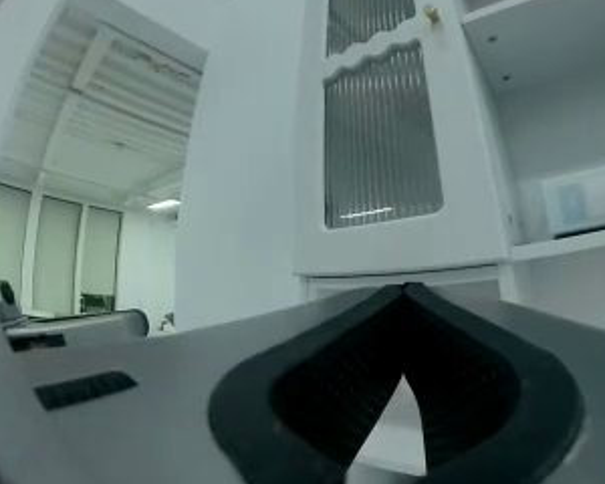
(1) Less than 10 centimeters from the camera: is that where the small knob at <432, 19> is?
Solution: no
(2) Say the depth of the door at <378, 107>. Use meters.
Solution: about 0.381 meters
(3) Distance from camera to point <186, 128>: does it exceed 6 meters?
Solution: no
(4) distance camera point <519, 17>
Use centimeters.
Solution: about 25.7 centimeters
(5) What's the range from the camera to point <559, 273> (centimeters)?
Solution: about 42.0 centimeters
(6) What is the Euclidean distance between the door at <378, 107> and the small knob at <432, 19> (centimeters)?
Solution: about 14.9 centimeters
